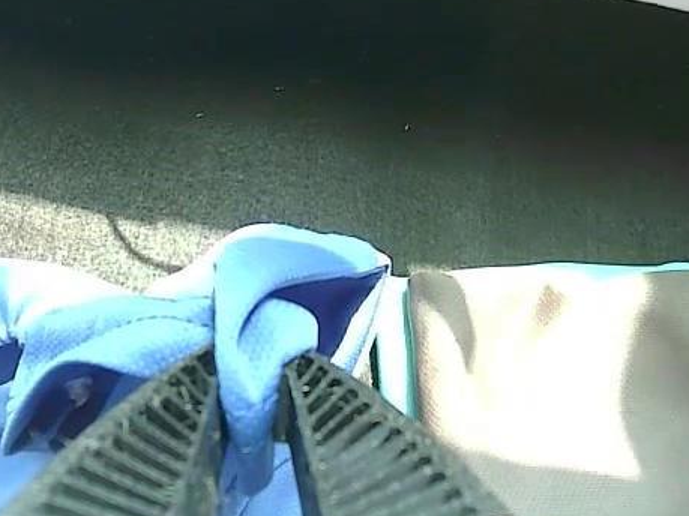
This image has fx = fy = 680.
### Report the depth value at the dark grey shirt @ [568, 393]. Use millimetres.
238 mm

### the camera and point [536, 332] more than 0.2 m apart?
yes

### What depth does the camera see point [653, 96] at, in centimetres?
33 cm

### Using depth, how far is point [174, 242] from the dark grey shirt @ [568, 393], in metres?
0.15 m

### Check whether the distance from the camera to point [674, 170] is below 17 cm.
no

